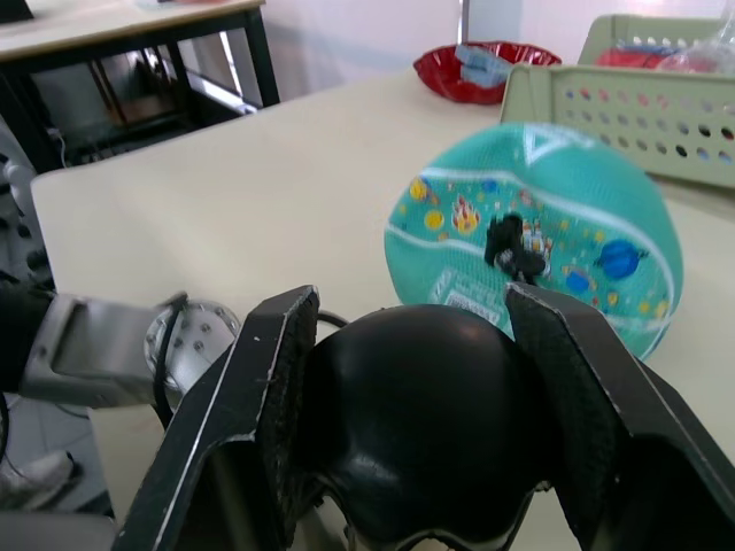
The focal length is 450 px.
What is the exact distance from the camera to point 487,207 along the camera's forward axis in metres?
0.280

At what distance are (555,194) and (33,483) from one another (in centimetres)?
136.3

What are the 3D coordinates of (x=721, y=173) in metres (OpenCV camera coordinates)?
(0.341, -0.091, 0.424)

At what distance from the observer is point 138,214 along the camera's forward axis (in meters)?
0.544

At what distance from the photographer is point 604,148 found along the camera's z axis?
0.243 meters

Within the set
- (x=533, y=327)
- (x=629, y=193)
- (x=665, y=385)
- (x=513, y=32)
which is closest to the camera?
(x=665, y=385)

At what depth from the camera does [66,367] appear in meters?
0.246

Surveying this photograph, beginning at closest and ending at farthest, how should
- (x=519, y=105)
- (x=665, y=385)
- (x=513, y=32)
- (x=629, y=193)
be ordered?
(x=665, y=385) → (x=629, y=193) → (x=519, y=105) → (x=513, y=32)

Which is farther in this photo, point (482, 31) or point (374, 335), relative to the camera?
point (482, 31)

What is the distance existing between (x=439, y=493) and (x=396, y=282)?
0.233 m

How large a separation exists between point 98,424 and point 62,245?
280 mm

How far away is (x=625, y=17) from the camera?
0.609 meters

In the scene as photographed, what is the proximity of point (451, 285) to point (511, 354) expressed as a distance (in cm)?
18.2

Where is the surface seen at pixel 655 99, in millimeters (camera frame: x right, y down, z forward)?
(280, -164, 429)

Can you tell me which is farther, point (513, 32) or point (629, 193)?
point (513, 32)

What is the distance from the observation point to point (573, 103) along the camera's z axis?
1.566ft

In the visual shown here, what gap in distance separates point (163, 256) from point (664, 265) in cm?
44.0

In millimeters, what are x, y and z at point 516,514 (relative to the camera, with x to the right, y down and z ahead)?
(22, 36, 65)

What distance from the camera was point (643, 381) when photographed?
0.060m

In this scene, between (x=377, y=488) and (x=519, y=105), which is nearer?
(x=377, y=488)

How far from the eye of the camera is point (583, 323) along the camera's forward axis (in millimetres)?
70

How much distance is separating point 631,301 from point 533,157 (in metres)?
0.092

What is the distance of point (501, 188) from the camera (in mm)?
272
